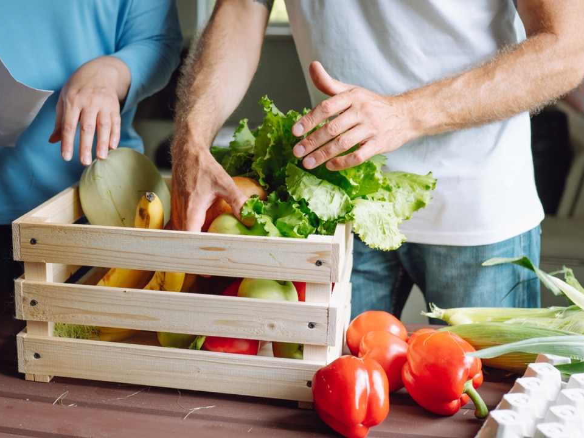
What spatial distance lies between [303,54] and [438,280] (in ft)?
1.95

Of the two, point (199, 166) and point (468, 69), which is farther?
point (468, 69)

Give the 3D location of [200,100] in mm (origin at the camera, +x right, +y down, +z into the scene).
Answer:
(-183, -238, 1214)

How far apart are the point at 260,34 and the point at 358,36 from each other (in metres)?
0.24

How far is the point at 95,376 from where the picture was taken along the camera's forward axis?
952 mm

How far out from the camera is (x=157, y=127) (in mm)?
3395

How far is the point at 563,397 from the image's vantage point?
0.76 m

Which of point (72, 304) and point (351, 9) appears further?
point (351, 9)

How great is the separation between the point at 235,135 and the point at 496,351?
60 cm

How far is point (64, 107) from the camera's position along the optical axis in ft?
3.67

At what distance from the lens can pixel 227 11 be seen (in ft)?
4.42

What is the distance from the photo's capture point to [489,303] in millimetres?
1320

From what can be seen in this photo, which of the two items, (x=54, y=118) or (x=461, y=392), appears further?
(x=54, y=118)

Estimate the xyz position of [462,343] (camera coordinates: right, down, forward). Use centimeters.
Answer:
(26, 19, 90)

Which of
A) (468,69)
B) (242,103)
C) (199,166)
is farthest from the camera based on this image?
(242,103)

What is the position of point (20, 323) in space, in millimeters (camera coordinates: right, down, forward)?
(-512, 198, 1150)

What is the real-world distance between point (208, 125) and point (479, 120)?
0.51 meters

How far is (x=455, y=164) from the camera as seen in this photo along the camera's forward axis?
49.7 inches

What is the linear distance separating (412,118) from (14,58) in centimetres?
90

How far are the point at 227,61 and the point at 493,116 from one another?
562 mm

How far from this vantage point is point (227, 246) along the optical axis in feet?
2.80

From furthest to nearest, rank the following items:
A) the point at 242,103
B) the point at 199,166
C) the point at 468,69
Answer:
the point at 242,103, the point at 468,69, the point at 199,166

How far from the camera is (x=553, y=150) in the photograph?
3388 mm
